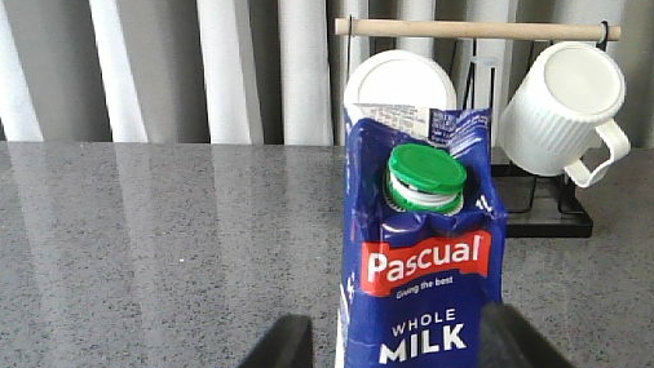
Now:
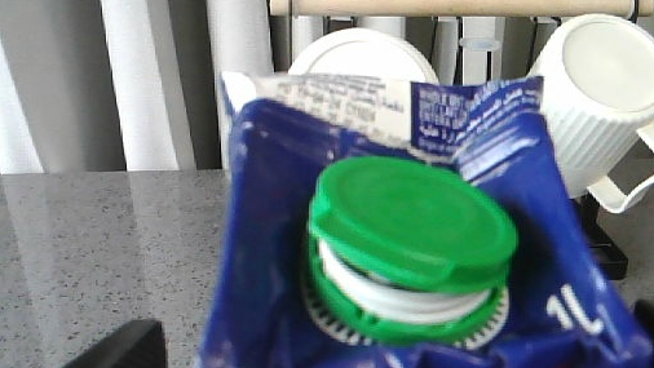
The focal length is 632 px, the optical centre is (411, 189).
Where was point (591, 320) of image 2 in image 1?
[488, 206]
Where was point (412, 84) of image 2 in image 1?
[430, 109]
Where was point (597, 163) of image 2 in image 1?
[569, 150]
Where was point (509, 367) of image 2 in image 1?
[458, 221]
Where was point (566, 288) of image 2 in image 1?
[482, 196]
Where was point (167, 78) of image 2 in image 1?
[246, 72]
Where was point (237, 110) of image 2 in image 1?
[353, 122]
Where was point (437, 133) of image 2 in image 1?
[441, 133]
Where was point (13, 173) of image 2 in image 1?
[126, 142]
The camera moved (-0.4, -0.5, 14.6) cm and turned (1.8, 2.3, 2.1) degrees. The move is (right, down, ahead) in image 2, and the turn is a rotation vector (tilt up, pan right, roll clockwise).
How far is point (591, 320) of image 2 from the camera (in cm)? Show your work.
Same point in image 1: (488, 206)
Lens distortion: small
With the camera's turn undone = (488, 206) rotated by (-1.8, -2.3, -2.1) degrees = (463, 223)
Disparity in x = 463 - 591 = -128 px
Pixels from centre = 463 - 411 = 52 px
Depth = (focal length × move right - pixels from centre × move ahead) / disparity = (632 × (-0.4) - 52 × 14.6) / (-128) = (-252.8 - 759.2) / (-128) = -1012 / (-128) = 7.9 cm
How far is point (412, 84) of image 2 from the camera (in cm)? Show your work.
Same point in image 1: (430, 109)
Lens distortion: small
With the camera's turn undone = (430, 109) rotated by (-1.8, -2.3, -2.1) degrees = (402, 129)
Disparity in y = 129 - 84 = 45 px
Pixels from centre = 129 - 189 = -60 px
Depth = (focal length × move down - pixels from centre × move ahead) / disparity = (632 × (-0.5) - (-60) × 14.6) / 45 = (-316 - (-876)) / 45 = 560 / 45 = 12.4 cm
